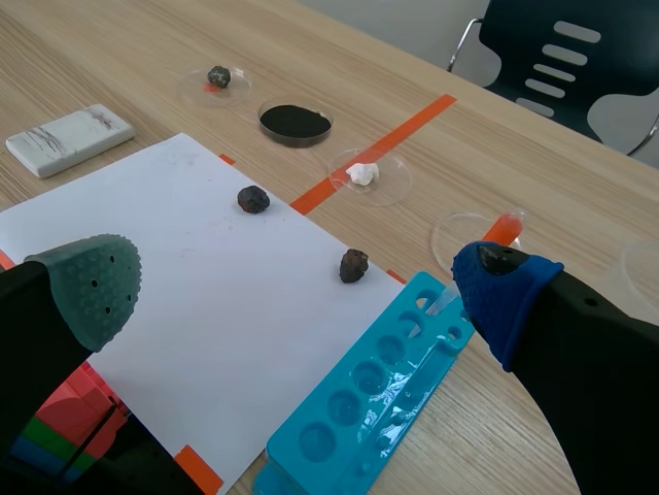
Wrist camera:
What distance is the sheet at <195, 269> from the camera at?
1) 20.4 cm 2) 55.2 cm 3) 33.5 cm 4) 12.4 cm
3
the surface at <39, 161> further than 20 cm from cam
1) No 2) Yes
2
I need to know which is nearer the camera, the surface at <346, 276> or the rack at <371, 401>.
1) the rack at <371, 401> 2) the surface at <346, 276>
1
